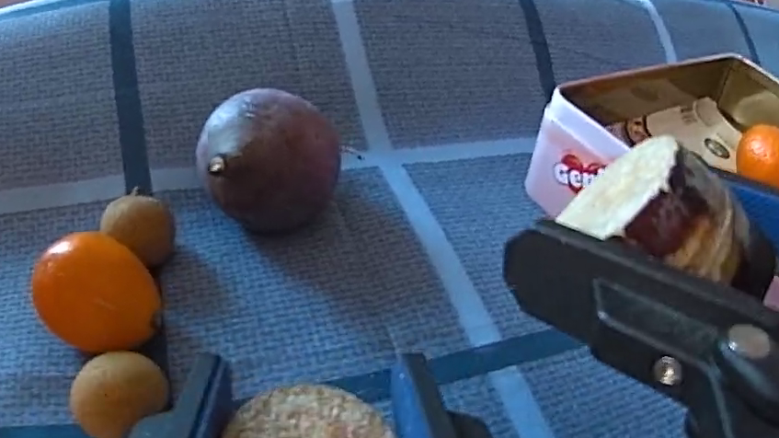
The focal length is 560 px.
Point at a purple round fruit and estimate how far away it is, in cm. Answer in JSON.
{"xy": [267, 149], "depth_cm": 18.1}
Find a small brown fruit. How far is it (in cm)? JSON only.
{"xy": [119, 389], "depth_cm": 14.0}
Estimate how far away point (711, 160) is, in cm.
25.3
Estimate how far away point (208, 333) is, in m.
0.175
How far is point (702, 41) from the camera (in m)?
0.295
